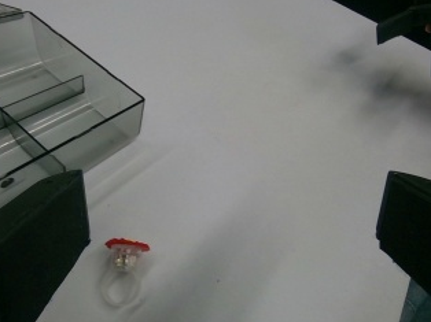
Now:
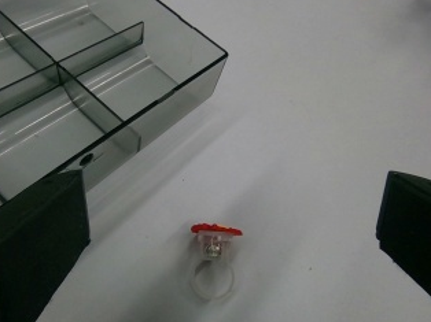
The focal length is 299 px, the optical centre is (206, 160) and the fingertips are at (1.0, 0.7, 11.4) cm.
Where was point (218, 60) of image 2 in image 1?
[135, 104]
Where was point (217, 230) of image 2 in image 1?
[125, 243]
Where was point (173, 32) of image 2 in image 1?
[104, 83]
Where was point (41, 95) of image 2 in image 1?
out of view
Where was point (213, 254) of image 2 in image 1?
[120, 264]
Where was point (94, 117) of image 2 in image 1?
[32, 152]
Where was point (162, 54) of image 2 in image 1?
[99, 100]
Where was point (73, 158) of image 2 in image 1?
out of view
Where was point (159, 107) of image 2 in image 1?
[84, 140]
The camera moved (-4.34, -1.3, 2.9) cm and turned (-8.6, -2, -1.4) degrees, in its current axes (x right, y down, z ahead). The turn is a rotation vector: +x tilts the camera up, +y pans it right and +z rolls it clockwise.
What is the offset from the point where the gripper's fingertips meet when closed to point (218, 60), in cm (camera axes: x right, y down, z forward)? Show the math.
Same point in image 1: (135, 104)
Lens distortion: small
Without the rotation = (135, 104) rotated by (8.6, 2, 1.4) degrees = (145, 55)
Shift in x = 145 - 218 = -73 px
Pixels from centre = 145 - 206 = -61 px
Depth = (focal length * move right - pixels from centre * move ahead) / shift = (299 * (-4.34) - (-61) * 2.9) / (-73) = (-1297.66 - (-176.9)) / (-73) = -1120.76 / (-73) = 15.4 cm
Right of the camera = (x - centre x) * depth / focal length = (218 - 206) * 15.4 / 299 = 0.6 cm
Down from the camera = (y - centre y) * depth / focal length = (60 - 160) * 15.4 / 299 = -5.2 cm
Offset = (right, down, depth) - fingertips = (0.6, -5.2, 15.4) - (1.0, 0.7, 11.4) = (-0.4, -5.9, 4.0) cm
Between the fingers? no
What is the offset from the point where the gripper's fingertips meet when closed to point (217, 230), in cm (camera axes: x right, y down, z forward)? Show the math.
Same point in image 1: (125, 243)
Lens distortion: small
Without the rotation = (125, 243) rotated by (8.6, 2, 1.4) degrees = (137, 194)
Shift in x = 137 - 217 = -80 px
Pixels from centre = 137 - 206 = -69 px
Depth = (focal length * move right - pixels from centre * move ahead) / shift = (299 * (-4.34) - (-69) * 2.9) / (-80) = (-1297.66 - (-200.1)) / (-80) = -1097.56 / (-80) = 13.7 cm
Right of the camera = (x - centre x) * depth / focal length = (217 - 206) * 13.7 / 299 = 0.5 cm
Down from the camera = (y - centre y) * depth / focal length = (230 - 160) * 13.7 / 299 = 3.2 cm
Offset = (right, down, depth) - fingertips = (0.5, 3.2, 13.7) - (1.0, 0.7, 11.4) = (-0.5, 2.5, 2.3) cm
Between the fingers? no
